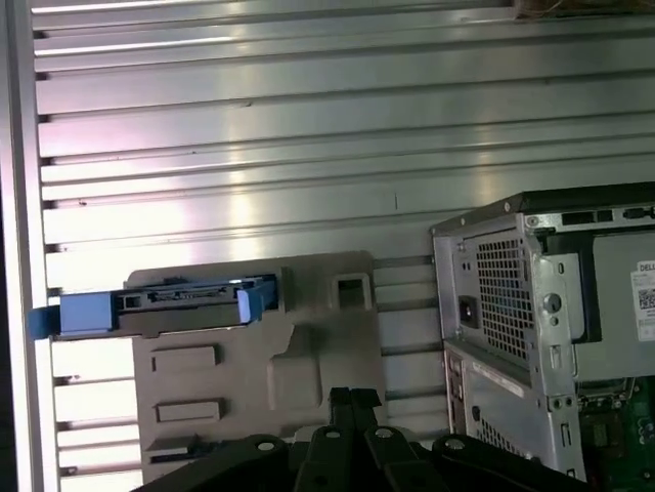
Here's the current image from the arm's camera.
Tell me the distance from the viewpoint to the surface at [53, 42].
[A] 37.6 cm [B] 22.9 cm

[A]

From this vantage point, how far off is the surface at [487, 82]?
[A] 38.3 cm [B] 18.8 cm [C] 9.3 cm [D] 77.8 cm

[A]

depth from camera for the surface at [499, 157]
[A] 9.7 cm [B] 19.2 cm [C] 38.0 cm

[C]

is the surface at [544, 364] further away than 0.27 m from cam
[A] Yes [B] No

[B]

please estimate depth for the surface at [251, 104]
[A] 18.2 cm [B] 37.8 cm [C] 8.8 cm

[B]

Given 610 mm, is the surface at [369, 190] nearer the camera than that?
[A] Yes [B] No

[A]

